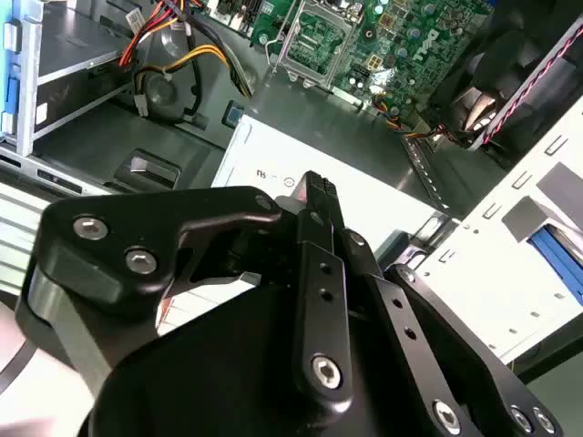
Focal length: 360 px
How far does the point at <85, 300> lie from the point of view of this shot in m? Leave out the unit.
Answer: 0.068
Looking at this photo, what's the depth of the computer case at <510, 195> in m? Leave out the unit.
Answer: 0.193
What's the camera depth reading for the point at <501, 340> in m? Leave out the unit.
Answer: 0.511
Depth of the point at <568, 387> from the viewer in m? Leave out the unit.
Answer: 1.658
Given 0.2 m, is the point at <271, 229> nearer the camera than that? Answer yes or no.
Answer: yes
Guess how far the point at <542, 275> is from the lens. Give it in m. Leave out the unit.
Answer: 0.443
